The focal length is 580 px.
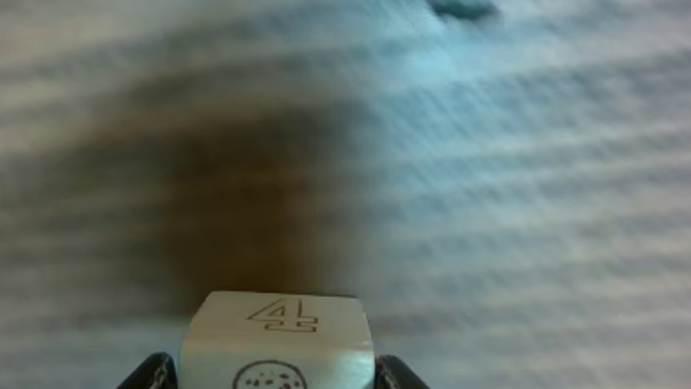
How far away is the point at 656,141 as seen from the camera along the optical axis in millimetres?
120

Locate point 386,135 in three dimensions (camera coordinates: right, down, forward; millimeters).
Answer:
(8, -12, 116)

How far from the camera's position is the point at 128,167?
0.11m

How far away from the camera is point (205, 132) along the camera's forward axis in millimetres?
113

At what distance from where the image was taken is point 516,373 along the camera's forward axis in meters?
0.12

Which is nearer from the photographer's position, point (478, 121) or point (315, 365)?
point (315, 365)

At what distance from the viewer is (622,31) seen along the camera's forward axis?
117mm

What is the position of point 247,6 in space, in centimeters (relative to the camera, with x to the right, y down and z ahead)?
(-1.9, -3.7, 11.1)

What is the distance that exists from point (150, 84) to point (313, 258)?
4.8cm

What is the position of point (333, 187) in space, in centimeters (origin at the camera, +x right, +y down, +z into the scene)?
(-0.3, -0.1, 11.6)

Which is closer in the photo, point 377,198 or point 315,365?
point 315,365

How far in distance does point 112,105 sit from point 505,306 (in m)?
0.09

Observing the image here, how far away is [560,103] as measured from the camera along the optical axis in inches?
4.64

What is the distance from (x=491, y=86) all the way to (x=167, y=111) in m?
0.06

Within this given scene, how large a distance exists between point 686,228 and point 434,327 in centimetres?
5.3

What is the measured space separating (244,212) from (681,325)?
90mm

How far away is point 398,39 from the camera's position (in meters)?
0.11

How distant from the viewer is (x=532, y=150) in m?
0.12

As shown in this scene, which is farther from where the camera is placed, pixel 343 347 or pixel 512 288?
pixel 512 288

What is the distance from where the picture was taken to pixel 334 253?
0.12m

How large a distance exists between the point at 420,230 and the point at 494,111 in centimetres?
2.8
